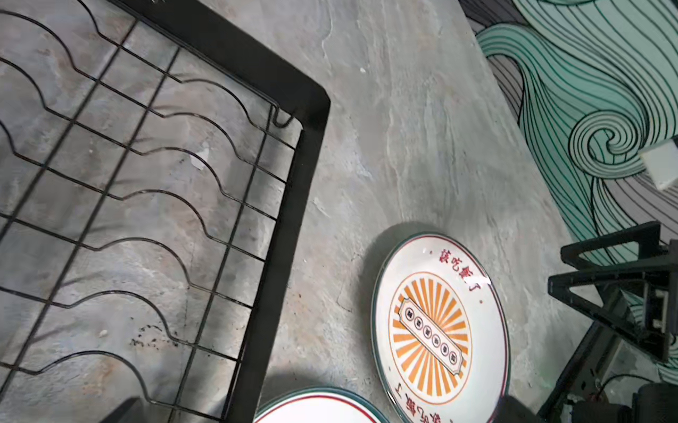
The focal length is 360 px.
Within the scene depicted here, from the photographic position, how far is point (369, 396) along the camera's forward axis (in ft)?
1.09

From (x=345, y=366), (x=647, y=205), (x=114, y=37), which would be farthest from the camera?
(x=647, y=205)

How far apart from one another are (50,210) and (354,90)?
0.32 meters

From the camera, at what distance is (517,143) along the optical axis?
2.022ft

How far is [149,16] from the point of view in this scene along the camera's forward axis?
0.891 feet

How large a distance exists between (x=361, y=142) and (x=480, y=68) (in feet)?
1.09

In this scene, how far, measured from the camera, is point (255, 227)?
0.995 feet

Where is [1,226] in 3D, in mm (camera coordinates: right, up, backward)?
(-204, -8, -205)

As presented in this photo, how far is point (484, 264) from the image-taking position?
18.82 inches

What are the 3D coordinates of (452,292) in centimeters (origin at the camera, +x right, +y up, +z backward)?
(12.9, -8.7, -42.2)

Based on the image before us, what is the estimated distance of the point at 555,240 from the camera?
59.9 centimetres

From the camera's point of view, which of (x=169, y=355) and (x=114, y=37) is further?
(x=114, y=37)

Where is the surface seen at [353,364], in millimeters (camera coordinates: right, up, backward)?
(12, -131, -331)

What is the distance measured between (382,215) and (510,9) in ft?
1.64

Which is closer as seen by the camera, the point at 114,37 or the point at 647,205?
the point at 114,37

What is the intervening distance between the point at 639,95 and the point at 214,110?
64.0 centimetres

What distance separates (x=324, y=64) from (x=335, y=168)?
0.12m

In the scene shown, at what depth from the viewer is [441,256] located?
417 mm

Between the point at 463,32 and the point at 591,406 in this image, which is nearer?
the point at 591,406

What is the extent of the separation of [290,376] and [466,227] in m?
0.30

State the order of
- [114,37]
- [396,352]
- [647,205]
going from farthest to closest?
[647,205] → [396,352] → [114,37]

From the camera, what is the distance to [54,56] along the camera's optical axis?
0.24 metres

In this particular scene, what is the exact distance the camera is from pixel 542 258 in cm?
56.3
